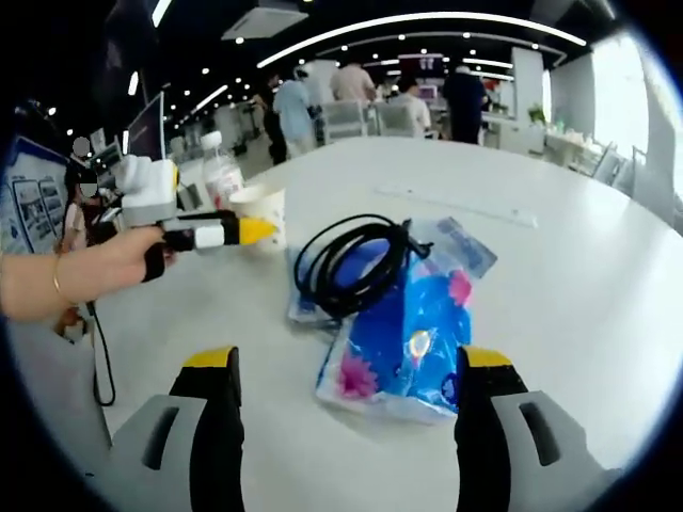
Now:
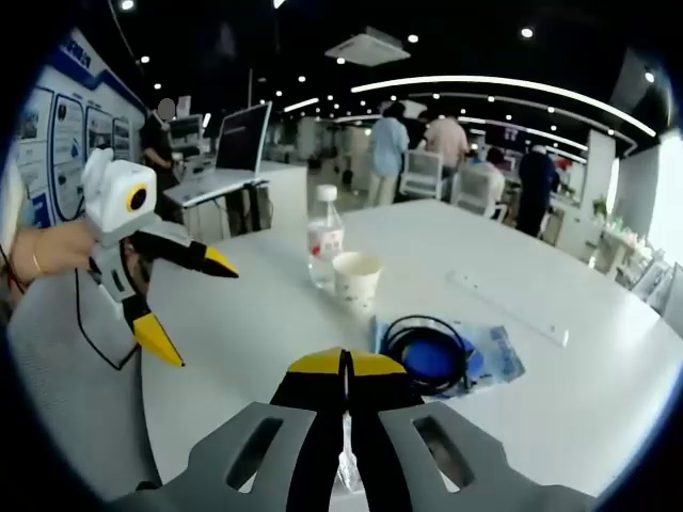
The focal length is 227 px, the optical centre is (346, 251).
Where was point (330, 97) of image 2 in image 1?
[238, 80]
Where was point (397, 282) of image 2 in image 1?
[319, 210]
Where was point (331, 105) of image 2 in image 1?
[241, 87]
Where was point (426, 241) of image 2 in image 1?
[348, 169]
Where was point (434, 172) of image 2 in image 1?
[356, 117]
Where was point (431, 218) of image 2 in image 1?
[353, 150]
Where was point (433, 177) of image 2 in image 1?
[357, 123]
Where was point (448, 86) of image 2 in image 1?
[355, 36]
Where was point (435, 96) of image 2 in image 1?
[344, 48]
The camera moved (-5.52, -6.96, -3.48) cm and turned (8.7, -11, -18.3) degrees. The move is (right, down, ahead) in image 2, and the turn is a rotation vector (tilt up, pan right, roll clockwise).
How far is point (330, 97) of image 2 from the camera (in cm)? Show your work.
Same point in image 1: (238, 80)
Lens distortion: too large to triangulate
Estimated depth ≈ 436.4 cm
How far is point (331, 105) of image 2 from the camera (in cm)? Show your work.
Same point in image 1: (241, 87)
Lens distortion: too large to triangulate
Estimated depth ≈ 444.9 cm
